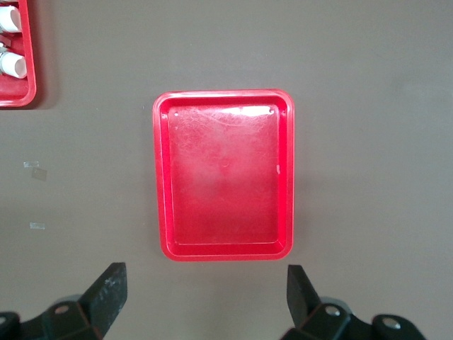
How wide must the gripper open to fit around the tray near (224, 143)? 26.4 cm
